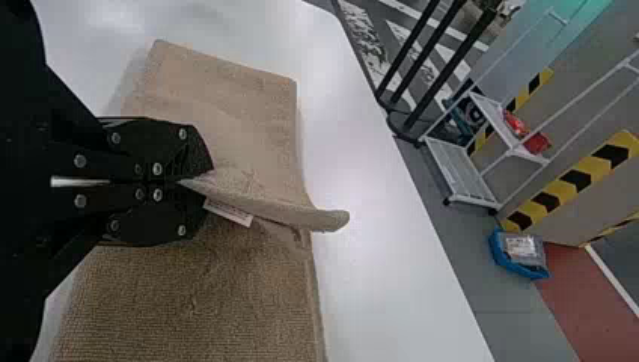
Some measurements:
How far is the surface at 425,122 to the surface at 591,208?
The vector from the surface at 425,122 to the surface at 591,208 has a length of 1.18 m.
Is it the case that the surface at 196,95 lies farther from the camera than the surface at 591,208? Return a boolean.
False
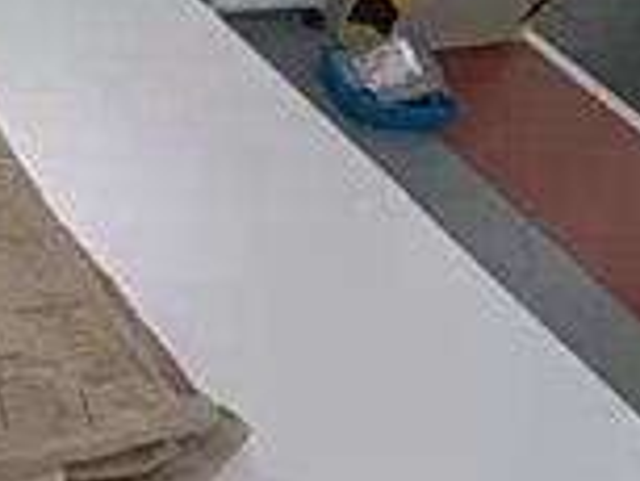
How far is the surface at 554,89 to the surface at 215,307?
The vector from the surface at 554,89 to the surface at 215,307 has a length of 2.63 m.
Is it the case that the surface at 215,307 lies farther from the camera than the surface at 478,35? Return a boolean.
False
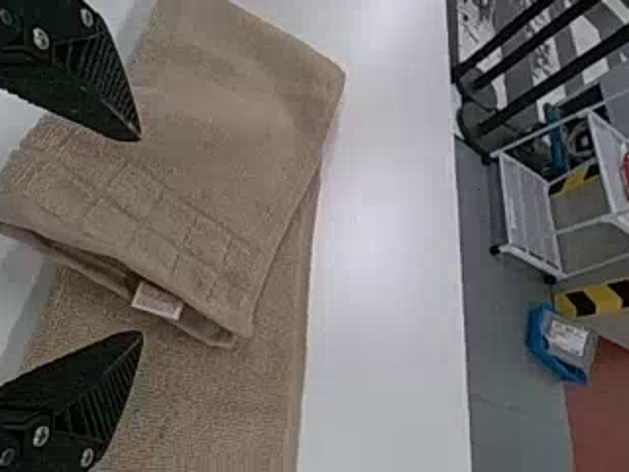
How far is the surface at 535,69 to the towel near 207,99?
The vector from the surface at 535,69 to the towel near 207,99 has a length of 3.19 m.
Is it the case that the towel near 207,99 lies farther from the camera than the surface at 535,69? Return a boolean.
False
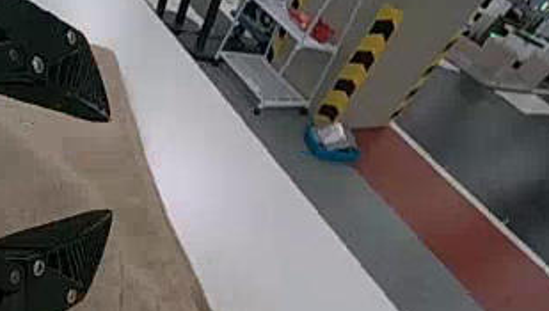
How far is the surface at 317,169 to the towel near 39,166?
The vector from the surface at 317,169 to the towel near 39,166 has a length of 1.83 m.
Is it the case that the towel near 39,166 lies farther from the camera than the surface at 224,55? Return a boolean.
False
